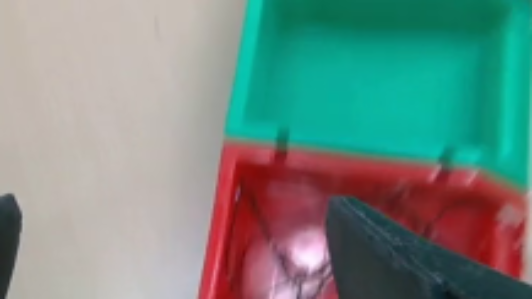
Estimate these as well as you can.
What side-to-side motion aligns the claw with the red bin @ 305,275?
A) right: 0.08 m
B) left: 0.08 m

A

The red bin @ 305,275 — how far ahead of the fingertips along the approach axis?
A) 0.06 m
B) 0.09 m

B

